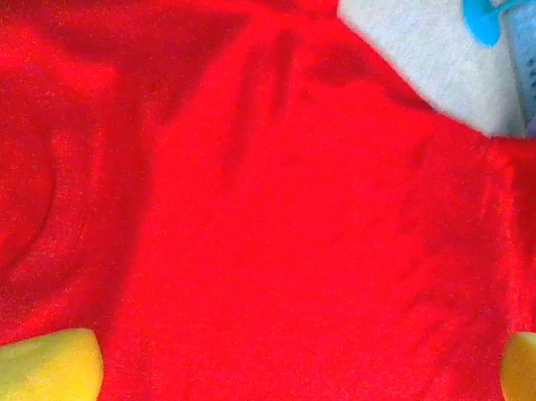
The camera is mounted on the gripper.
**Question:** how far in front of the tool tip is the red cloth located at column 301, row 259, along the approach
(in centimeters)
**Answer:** 21.7 centimeters

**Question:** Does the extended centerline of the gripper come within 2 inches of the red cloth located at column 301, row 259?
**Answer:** no

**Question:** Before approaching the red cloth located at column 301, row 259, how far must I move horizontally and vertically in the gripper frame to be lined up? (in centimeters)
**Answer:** 0.1 centimeters right, 13.0 centimeters down

